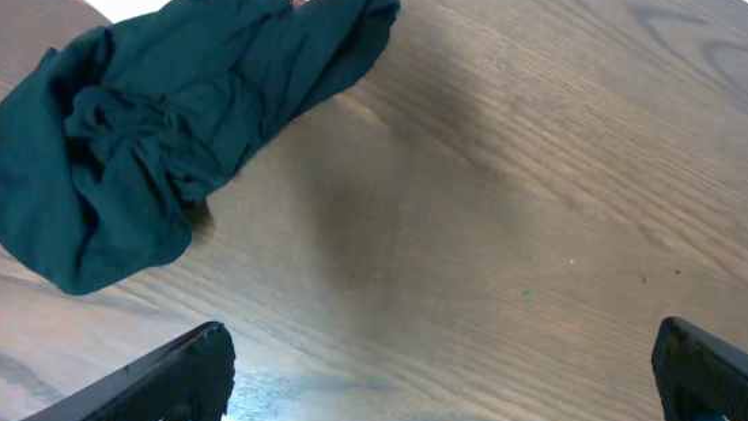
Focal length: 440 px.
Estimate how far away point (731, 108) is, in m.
0.480
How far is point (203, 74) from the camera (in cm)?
28.5
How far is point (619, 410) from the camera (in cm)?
35.2
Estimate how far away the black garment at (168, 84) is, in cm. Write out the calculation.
True span ≈ 12.1 cm
Edge pixels: (112, 26), (244, 161)
Span in pixels = √((244 − 112)² + (161 − 26)²) = 189 px
Depth = focal length × true span / span in pixels = 440 × 12.1 / 189 = 28.2 cm
